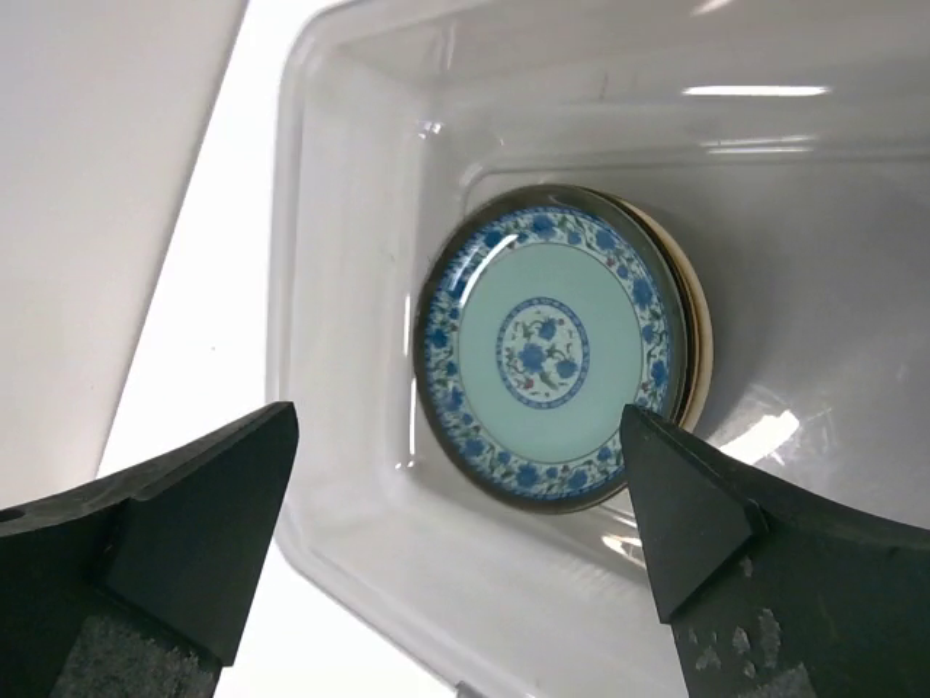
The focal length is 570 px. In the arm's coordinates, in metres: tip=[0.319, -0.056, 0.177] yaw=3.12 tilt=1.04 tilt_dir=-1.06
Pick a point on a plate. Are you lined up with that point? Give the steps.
Plate: pixel (550, 313)
Going straight down, the gripper lands at: (649, 384)
Gap right in the image ≈ -0.051 m
Gap up in the image ≈ 0.030 m
Image right, in the arm's axes = (cos(yaw), sin(yaw)) = (cos(3.12), sin(3.12)) = (-1.000, 0.022)
Image up, in the arm's axes = (-sin(yaw), cos(yaw)) = (-0.022, -1.000)
Move = gap right × image right + gap up × image up = -0.051 × (-1.000, 0.022) + 0.030 × (-0.022, -1.000) = (0.050, -0.031) m
Target = tip + move = (0.319, -0.056) + (0.050, -0.031) = (0.369, -0.087) m
Length of the move = √(0.050² + (-0.031)²) = 0.059 m
Lined up (within 0.02 m)? 0.059 ≥ 0.02, so no
